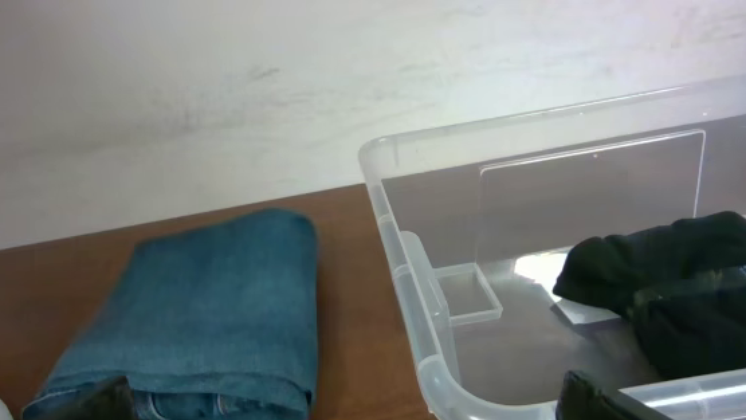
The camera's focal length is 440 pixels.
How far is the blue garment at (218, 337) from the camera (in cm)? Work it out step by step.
Real span ≈ 19.1 cm
Endpoints: (46, 383), (314, 312)
Span in pixels = √((314 − 46)² + (383 − 312)²) = 277 px
Depth = focal length × real span ÷ span in pixels = 440 × 19.1 ÷ 277 = 30.3 cm
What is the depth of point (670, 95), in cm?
34.6
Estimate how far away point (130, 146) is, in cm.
58.2
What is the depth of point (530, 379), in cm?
29.3
